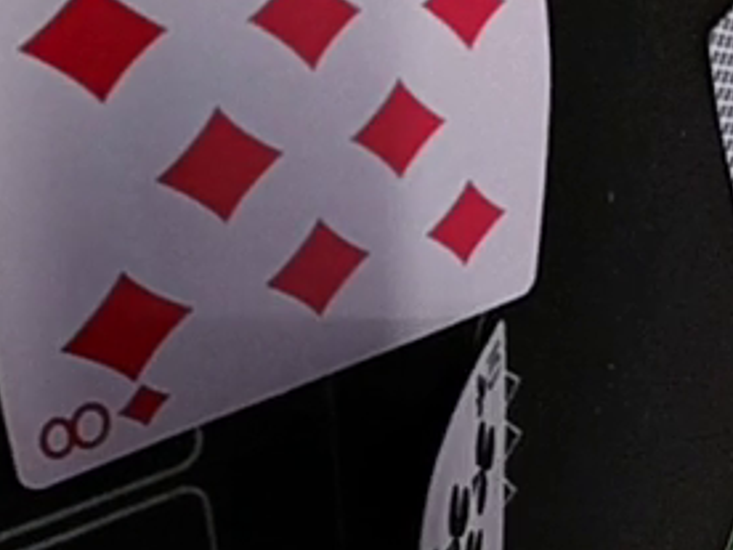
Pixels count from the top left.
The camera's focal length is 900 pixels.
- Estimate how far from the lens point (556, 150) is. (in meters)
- Depth: 0.138 meters.
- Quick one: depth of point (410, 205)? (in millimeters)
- I'd say 118 millimeters.
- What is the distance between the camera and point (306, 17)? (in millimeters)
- Looks like 101 millimeters.
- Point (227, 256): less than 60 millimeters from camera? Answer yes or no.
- no
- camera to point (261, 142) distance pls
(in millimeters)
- Point (261, 142) sits about 101 millimeters away.
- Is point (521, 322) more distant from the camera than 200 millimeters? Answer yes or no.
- no
